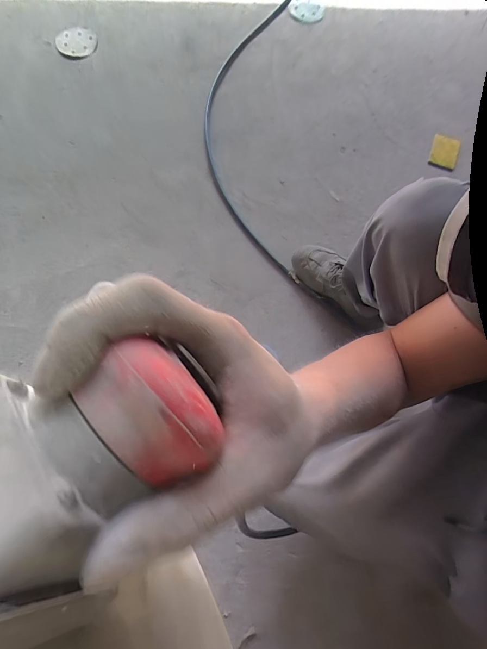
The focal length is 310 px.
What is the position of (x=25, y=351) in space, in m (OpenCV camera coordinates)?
(-0.491, 0.062, 0.696)

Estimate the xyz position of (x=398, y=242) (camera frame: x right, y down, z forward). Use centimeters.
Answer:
(15.8, -8.4, 31.7)

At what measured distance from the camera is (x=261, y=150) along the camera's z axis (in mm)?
839

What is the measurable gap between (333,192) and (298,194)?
92 mm

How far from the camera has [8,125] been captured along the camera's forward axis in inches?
31.41

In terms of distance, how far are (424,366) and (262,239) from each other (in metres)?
0.558

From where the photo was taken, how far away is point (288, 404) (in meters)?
0.135

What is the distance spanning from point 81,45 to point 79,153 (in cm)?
32.3

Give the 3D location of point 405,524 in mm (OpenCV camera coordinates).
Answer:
(199, 245, 380)

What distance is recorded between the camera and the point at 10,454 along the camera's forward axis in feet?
0.268

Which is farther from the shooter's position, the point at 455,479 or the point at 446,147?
the point at 446,147

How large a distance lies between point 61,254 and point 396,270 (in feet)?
2.362

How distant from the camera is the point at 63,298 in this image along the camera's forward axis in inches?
27.98

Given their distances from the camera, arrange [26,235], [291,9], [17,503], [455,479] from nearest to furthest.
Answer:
[17,503] < [455,479] < [26,235] < [291,9]

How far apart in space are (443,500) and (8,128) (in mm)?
1189

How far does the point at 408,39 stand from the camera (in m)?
0.980

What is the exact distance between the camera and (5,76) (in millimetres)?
795

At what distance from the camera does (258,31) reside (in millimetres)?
938

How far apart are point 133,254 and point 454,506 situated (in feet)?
2.414

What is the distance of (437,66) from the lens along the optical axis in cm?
96.2

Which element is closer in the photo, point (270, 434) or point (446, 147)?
point (270, 434)

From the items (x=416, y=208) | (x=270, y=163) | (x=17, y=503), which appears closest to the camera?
(x=17, y=503)
